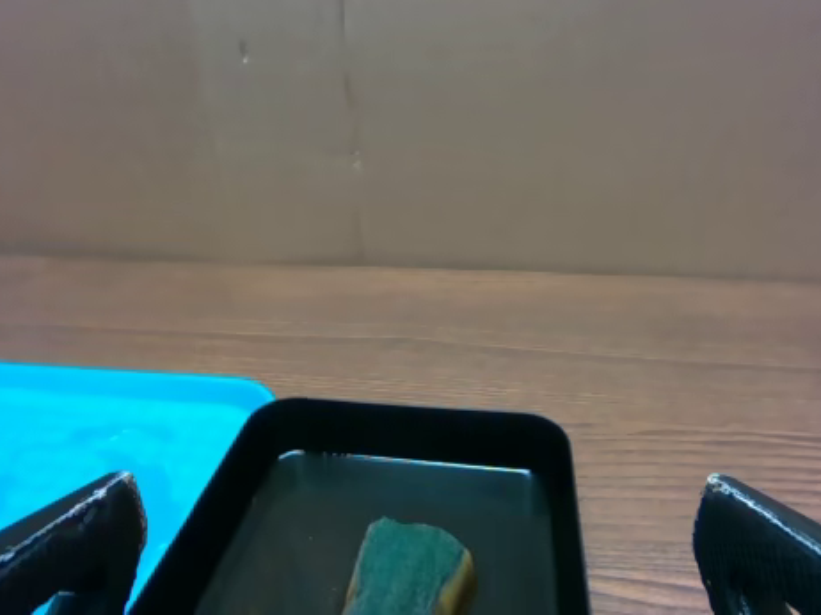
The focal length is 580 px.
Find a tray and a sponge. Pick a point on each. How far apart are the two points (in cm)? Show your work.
Tray: at (333, 464), depth ≈ 36.3 cm
Sponge: at (414, 576), depth ≈ 25.9 cm
Gap in the image plane ≈ 5.5 cm
Depth gap = 36.3 - 25.9 = 10.4 cm
Total distance = √(gap in the image plane² + depth gap²) = √(5.5² + 10.4²) = 11.8 cm
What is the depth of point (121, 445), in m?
0.39
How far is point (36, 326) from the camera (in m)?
0.55
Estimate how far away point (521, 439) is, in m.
0.34
